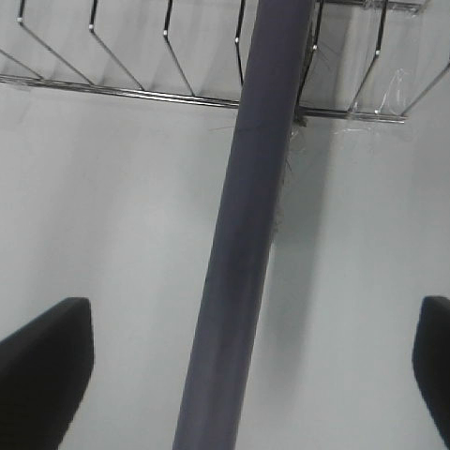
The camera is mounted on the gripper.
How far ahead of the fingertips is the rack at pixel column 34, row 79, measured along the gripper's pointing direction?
26.1cm.
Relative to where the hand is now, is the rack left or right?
Left.
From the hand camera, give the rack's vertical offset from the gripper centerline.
Up by 3.7cm.
